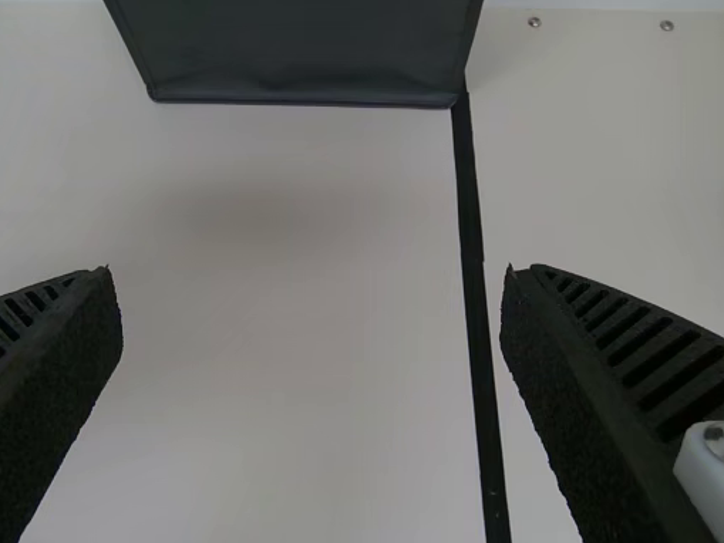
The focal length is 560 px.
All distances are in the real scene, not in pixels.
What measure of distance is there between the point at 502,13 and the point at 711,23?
0.223m

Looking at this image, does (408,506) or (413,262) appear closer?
(408,506)

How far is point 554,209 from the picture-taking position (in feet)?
1.613

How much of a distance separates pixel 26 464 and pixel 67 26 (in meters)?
0.607

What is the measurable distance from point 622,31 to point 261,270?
1.473 feet

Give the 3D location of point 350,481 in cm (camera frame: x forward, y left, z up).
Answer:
(40.4, 0.8, -14.9)

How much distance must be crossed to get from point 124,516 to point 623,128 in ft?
1.749

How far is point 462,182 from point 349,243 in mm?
119

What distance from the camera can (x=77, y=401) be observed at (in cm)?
9.5

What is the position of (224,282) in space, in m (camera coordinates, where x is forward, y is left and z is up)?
(0.456, 0.113, -0.008)

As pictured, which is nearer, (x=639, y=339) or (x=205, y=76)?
(x=639, y=339)

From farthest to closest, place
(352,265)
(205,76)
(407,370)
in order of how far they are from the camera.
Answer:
(205,76) > (352,265) > (407,370)

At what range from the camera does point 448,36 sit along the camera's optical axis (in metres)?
0.451

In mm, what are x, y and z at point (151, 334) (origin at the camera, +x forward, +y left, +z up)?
(438, 166, -50)

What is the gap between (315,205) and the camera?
19.11 inches

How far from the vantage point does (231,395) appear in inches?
16.64

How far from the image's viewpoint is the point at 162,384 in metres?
0.424

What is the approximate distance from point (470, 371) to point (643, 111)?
31.6cm

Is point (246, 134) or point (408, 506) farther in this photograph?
point (246, 134)

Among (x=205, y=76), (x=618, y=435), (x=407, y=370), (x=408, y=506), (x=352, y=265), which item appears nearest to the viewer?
(x=618, y=435)

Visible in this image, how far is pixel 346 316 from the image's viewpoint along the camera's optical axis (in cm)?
44.9

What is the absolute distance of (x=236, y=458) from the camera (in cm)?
40.6

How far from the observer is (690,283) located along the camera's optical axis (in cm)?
47.0
